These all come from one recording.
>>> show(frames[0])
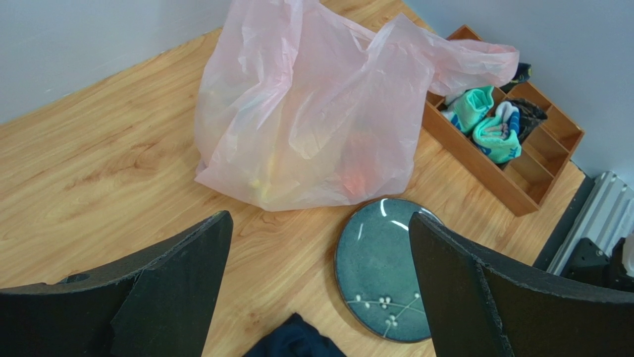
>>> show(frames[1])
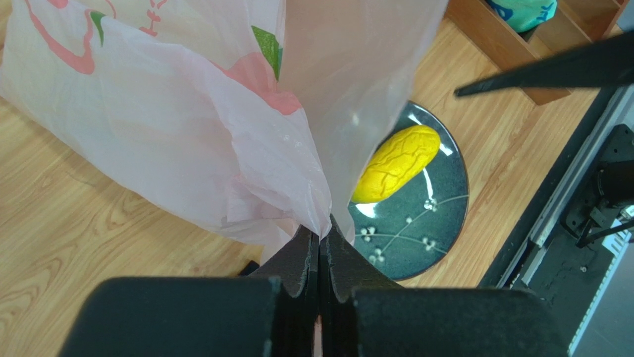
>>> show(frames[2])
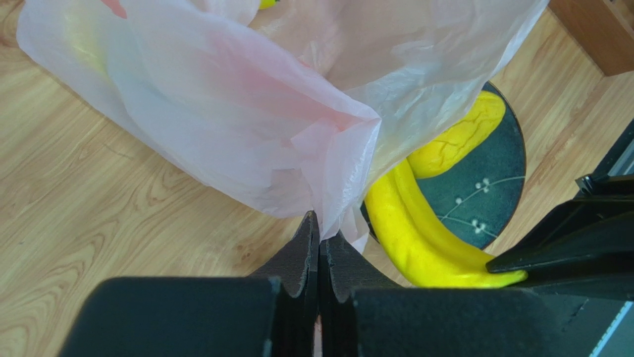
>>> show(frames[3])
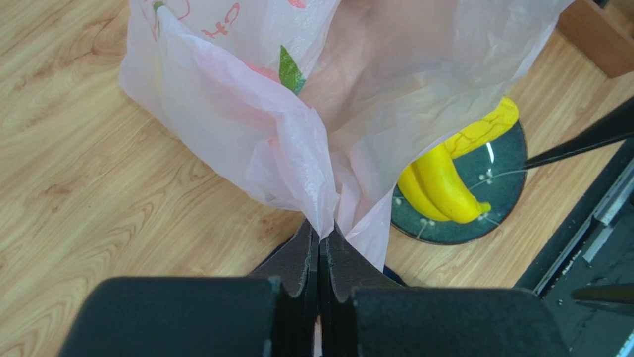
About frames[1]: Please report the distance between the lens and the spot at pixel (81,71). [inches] approximately 9.9 inches
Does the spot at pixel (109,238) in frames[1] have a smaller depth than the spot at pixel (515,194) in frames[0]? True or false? true
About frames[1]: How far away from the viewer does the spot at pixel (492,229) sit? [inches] approximately 16.6 inches
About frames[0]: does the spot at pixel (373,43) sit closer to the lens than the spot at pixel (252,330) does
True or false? true
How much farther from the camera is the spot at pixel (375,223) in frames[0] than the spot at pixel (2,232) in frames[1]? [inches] 8.4 inches
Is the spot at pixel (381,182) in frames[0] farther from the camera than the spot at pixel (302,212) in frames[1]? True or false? true
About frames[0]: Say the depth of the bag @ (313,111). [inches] approximately 14.8 inches
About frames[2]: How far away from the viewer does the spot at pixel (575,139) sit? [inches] approximately 16.0 inches
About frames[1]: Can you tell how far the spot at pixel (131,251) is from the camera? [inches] approximately 12.6 inches
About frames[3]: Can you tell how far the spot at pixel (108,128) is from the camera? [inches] approximately 13.9 inches
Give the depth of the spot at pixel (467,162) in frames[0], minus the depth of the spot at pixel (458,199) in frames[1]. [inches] 8.5 inches
